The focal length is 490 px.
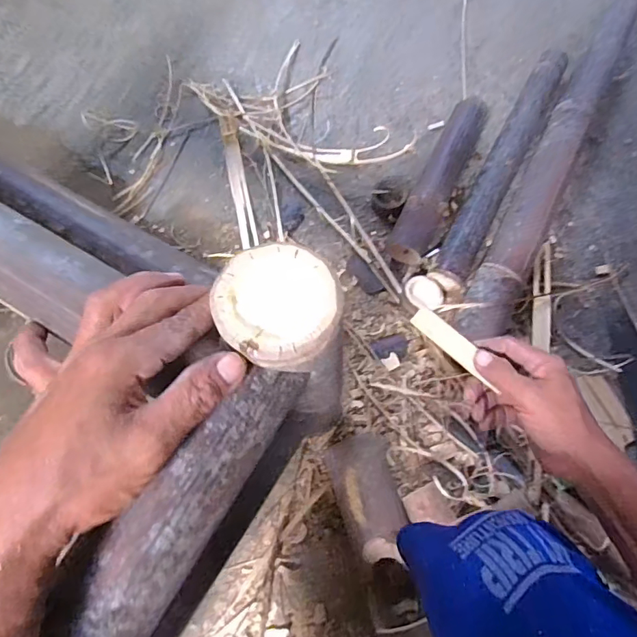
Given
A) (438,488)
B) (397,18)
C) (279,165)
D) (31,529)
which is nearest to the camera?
(31,529)

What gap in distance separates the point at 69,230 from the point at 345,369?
1.336 feet

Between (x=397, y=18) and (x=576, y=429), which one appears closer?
(x=576, y=429)

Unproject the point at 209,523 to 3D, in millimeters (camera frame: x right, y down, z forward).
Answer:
(-60, 115, 291)

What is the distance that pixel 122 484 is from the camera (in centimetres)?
24.3

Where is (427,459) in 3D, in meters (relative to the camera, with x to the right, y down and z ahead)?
(0.153, 0.193, 0.671)

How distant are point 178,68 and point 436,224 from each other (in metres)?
0.55

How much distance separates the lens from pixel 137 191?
0.82m

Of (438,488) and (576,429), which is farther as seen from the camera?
(438,488)

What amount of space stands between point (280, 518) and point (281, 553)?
40 millimetres

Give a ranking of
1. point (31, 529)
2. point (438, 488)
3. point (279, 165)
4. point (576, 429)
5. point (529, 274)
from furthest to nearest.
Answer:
point (279, 165) → point (529, 274) → point (438, 488) → point (576, 429) → point (31, 529)

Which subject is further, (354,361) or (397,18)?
(397,18)

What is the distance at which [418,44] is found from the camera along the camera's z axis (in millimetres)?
869

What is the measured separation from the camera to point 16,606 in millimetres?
228

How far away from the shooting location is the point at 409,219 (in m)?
0.73

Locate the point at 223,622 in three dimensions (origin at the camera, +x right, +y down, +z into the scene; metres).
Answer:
(-0.112, 0.368, 0.627)

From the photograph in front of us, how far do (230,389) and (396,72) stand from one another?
781 millimetres

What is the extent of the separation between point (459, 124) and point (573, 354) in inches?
16.03

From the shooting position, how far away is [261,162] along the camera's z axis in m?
0.81

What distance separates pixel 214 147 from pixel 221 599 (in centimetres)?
67.1

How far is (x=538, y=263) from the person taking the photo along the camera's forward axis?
2.307 ft

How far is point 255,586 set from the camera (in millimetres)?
633

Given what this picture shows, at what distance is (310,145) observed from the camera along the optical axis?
0.82m
